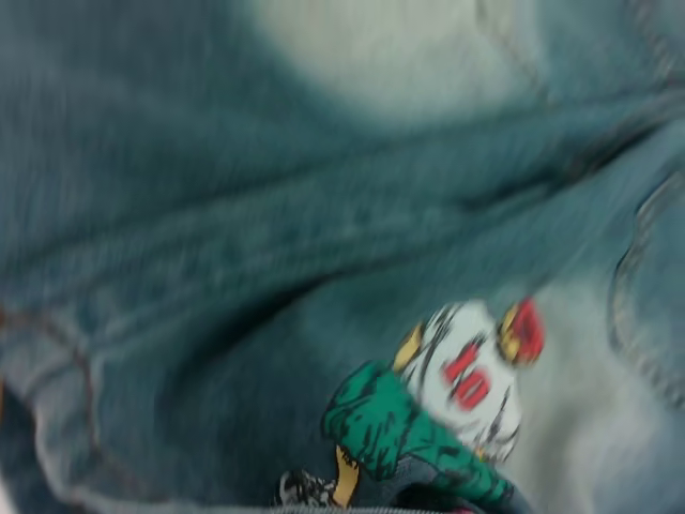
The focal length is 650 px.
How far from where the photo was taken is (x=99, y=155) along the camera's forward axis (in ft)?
0.653

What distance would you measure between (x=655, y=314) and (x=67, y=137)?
26.7 centimetres

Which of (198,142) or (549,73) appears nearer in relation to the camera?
(198,142)

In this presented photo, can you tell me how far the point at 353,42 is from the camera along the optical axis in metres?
0.269

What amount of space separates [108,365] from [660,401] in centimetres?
24.7

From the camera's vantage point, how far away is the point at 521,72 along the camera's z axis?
1.043 feet

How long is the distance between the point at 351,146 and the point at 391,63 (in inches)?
1.95

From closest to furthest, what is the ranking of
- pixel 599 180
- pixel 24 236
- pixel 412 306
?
pixel 24 236 → pixel 412 306 → pixel 599 180

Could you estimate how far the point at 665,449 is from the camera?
289 mm

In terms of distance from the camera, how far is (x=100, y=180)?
0.196 metres

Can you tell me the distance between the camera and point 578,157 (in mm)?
291

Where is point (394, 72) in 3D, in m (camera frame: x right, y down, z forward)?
(0.025, -0.080, 0.276)

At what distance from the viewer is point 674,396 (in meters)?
0.304

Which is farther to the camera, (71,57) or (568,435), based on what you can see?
(568,435)

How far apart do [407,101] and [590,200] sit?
0.084 meters

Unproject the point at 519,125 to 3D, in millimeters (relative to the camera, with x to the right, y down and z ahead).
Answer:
(77, -57, 275)

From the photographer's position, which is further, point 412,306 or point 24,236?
point 412,306

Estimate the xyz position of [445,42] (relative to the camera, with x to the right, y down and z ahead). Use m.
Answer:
(0.050, -0.099, 0.298)

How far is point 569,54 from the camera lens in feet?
1.118

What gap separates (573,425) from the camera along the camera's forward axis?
26.7cm

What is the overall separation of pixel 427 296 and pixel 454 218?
0.032 m

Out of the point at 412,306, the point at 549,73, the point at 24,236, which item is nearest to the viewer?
the point at 24,236

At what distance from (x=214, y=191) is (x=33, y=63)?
0.212ft
